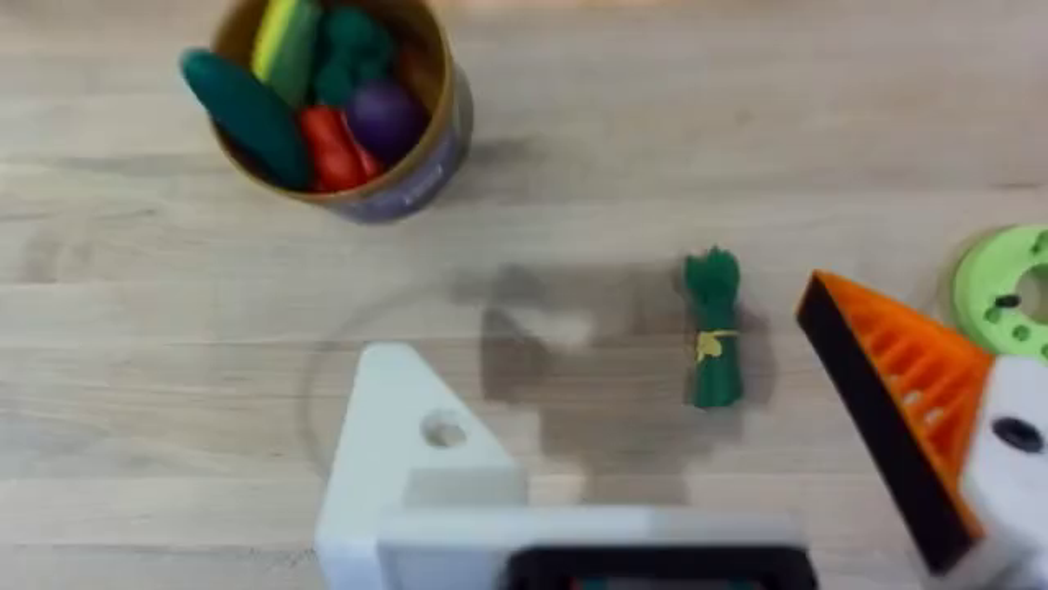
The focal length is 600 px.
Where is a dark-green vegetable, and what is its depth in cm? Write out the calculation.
Position in the image: (713, 328)
Opposite edges: (710, 250), (714, 407)
Apparent size = sqrt((714 - 710)^2 + (407 - 250)^2) = 157 px
True size: about 10.4 cm
Depth = focal length * true size / apparent size = 600 * 10.4 / 157 = 39.7 cm
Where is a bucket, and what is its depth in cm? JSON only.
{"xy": [334, 99], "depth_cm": 39.2}
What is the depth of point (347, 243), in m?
0.442
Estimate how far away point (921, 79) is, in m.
0.431
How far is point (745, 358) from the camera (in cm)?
39.9
